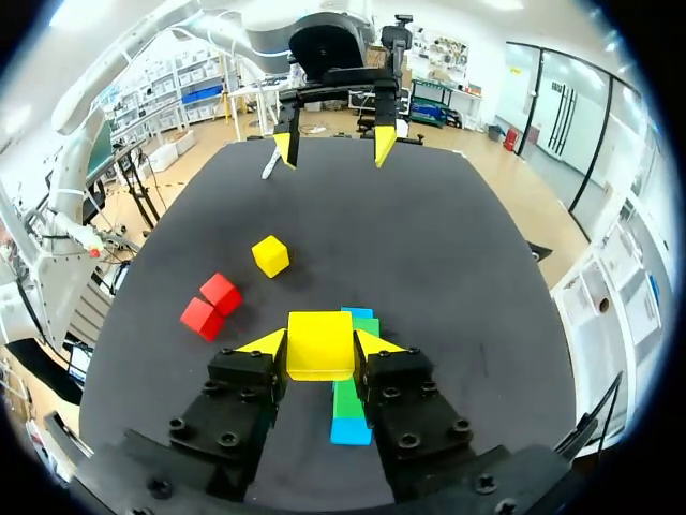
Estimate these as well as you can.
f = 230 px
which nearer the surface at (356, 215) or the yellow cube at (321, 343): the yellow cube at (321, 343)
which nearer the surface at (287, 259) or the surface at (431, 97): the surface at (287, 259)
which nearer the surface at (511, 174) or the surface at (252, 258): the surface at (252, 258)
